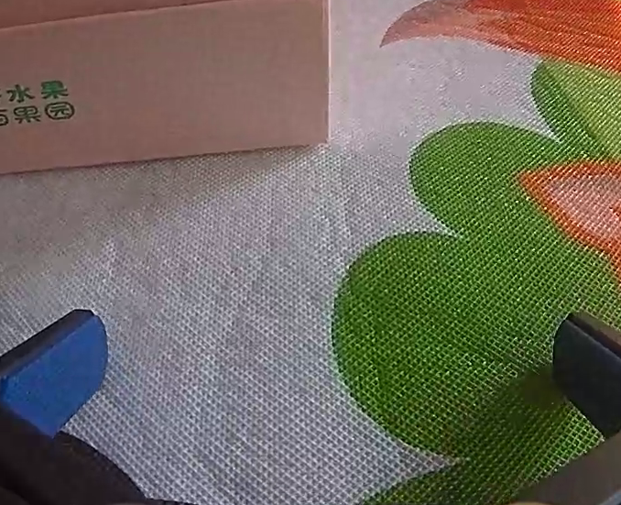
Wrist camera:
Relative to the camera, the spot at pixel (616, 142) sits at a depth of 20 cm.
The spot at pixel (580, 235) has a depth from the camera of 17 cm.
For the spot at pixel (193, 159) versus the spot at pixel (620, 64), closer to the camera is the spot at pixel (193, 159).
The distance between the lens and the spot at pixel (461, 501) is 13 cm.
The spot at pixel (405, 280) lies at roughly 17 cm from the camera.
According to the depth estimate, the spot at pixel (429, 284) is 16 cm from the camera.
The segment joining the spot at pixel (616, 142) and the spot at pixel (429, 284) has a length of 9 cm.
